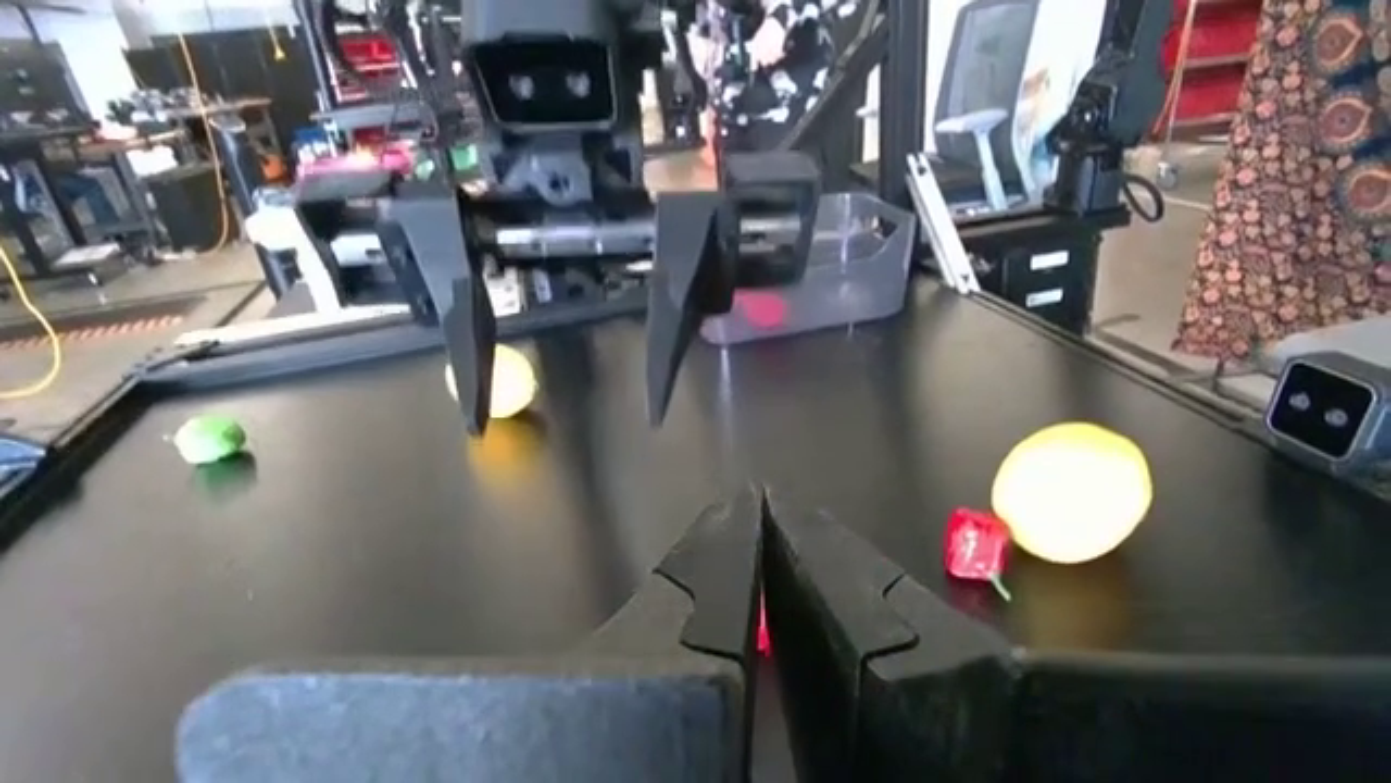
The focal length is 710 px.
Question: Suppose the image is cut down the middle and the two halves trade places. Would the yellow lemon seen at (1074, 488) then sit in the left-hand half?
Answer: yes

Question: If this photo were flipped top to bottom, which half would the yellow lemon appear in, left or right?
Answer: right

